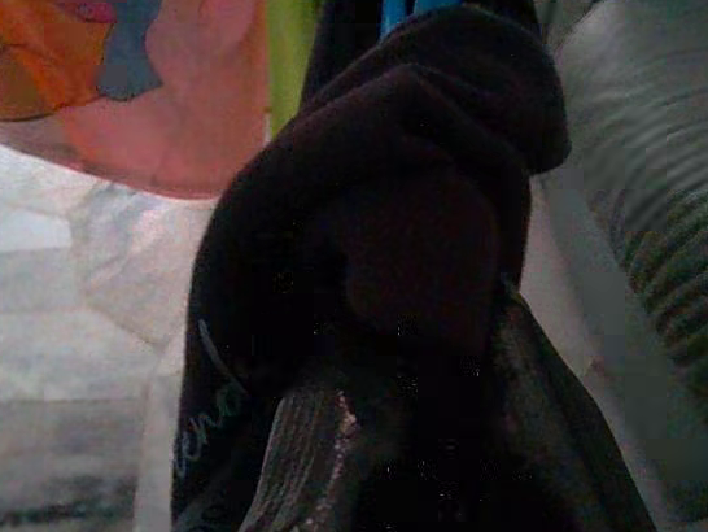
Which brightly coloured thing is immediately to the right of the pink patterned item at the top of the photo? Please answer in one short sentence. A yellow-green strip is next to the pink patterned item.
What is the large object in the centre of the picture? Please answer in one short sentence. It is a bunched piece of dark fabric.
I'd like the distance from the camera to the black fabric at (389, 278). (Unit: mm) 60 millimeters.
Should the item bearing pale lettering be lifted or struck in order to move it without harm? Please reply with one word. Lifted
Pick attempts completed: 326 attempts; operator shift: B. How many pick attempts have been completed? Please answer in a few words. 326 attempts
